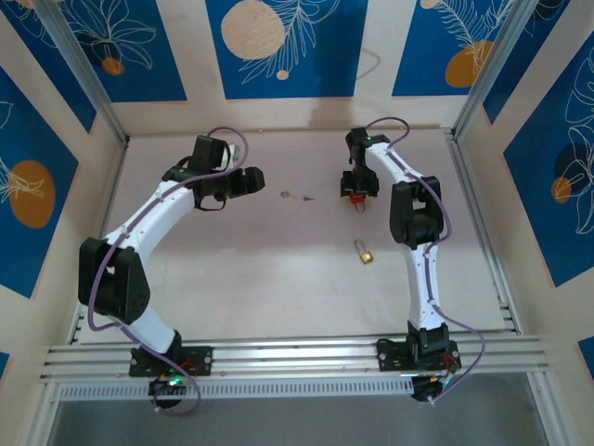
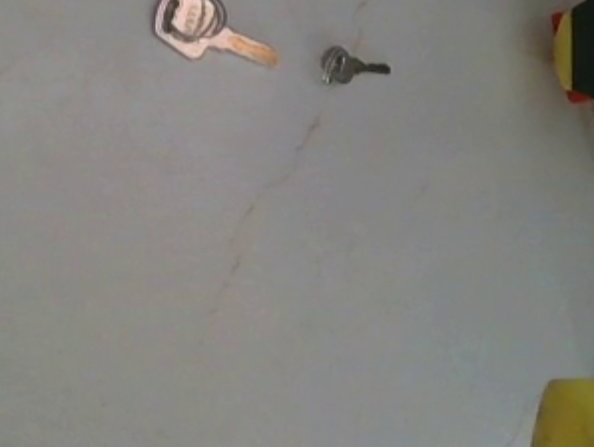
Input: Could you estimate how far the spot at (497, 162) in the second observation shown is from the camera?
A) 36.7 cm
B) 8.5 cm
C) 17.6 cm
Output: A)
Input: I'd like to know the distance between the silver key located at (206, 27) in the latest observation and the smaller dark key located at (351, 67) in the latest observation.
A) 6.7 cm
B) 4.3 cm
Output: A)
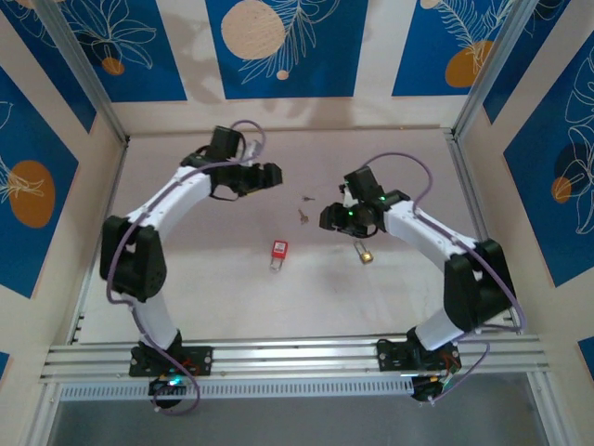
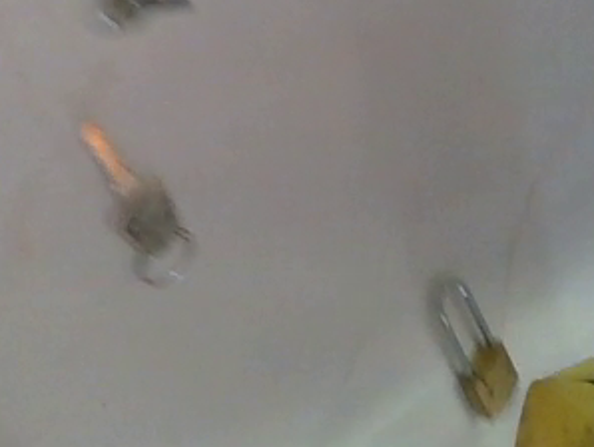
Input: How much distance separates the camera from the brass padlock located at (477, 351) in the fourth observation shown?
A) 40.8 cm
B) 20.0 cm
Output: A)
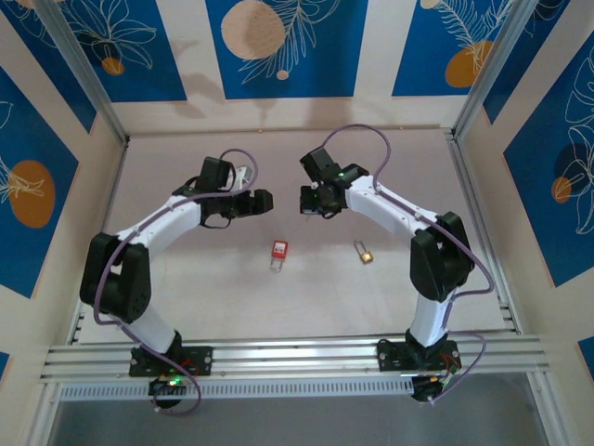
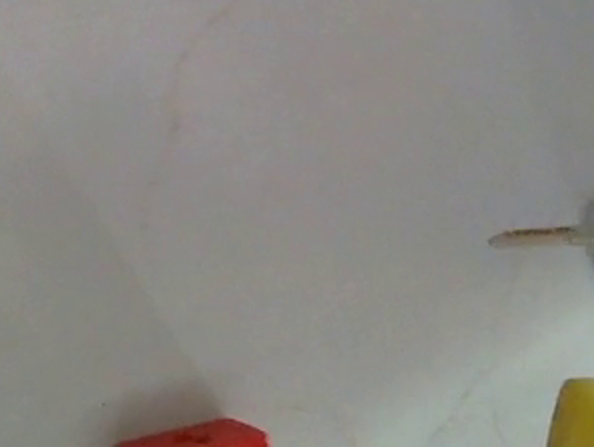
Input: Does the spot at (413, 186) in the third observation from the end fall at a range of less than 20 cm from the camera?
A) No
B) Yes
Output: A)
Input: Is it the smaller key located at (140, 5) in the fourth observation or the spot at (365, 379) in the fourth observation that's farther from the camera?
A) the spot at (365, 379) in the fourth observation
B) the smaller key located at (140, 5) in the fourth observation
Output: A)
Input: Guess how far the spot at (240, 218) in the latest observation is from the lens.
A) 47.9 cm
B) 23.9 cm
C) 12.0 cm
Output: B)
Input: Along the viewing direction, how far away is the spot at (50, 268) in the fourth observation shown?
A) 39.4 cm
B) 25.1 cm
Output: B)
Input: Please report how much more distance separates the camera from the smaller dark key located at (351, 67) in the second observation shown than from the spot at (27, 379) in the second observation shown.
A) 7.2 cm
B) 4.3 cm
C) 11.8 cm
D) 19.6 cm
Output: A)
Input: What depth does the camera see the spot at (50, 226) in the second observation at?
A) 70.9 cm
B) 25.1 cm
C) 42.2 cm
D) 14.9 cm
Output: B)
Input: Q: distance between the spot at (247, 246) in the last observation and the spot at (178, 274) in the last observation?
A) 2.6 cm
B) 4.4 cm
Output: A)
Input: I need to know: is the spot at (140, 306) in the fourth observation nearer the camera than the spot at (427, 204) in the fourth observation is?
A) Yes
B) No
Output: A)
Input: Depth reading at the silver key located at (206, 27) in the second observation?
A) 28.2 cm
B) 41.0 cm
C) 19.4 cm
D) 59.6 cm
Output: A)
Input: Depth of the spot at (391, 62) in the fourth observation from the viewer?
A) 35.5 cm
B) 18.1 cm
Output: A)
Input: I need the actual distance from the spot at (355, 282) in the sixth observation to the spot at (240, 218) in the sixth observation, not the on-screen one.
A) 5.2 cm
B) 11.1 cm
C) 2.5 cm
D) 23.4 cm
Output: A)
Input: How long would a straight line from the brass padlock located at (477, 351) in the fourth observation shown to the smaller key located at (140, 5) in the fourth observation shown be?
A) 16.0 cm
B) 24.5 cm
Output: B)
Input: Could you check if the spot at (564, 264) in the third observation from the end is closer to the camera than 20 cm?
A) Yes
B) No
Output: B)
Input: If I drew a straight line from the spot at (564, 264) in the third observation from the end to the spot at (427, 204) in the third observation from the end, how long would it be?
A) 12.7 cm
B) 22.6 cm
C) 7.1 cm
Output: A)
